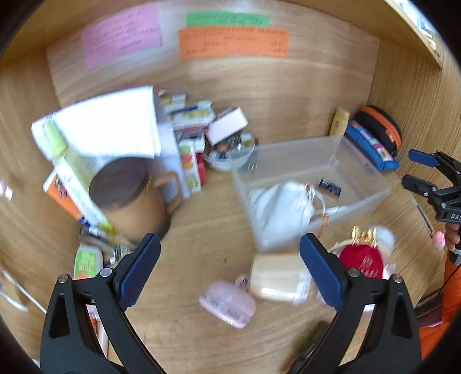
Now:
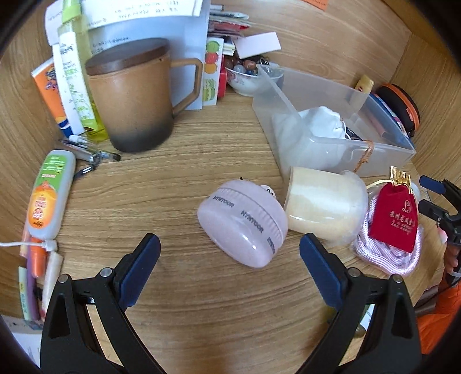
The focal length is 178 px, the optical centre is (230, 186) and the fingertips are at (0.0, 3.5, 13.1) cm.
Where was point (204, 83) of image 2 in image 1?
[187, 179]
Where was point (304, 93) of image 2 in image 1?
[276, 163]
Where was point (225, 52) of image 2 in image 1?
[197, 149]
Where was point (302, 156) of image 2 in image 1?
[270, 236]
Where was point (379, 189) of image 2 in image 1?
[340, 250]
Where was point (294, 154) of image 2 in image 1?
[264, 235]
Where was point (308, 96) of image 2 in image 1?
[280, 163]
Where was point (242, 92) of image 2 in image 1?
[222, 170]
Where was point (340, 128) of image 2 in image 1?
[304, 200]
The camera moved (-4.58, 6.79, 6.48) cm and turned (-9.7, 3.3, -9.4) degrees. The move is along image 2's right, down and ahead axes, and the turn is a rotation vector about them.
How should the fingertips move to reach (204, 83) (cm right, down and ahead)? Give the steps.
Match in image 1: (187, 179)
Lens distortion: too large to triangulate
Depth ≈ 21.6 cm
Right of the camera ≈ -3.7 cm
Down from the camera ≈ -14.3 cm
From the fingertips = (right, down, depth) - fingertips = (-3.7, -14.3, 21.6) - (0.0, 3.5, 13.1) = (-3.7, -17.8, 8.5) cm
Between the fingers? no
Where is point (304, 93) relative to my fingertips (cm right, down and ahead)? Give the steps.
Match in image 1: (276, 163)
Lens distortion: too large to triangulate
Depth ≈ 25.2 cm
Right of the camera ≈ 12.4 cm
Down from the camera ≈ -15.7 cm
From the fingertips = (right, down, depth) - fingertips = (12.4, -15.7, 25.2) - (0.0, 3.5, 13.1) = (12.4, -19.2, 12.1) cm
Between the fingers? no
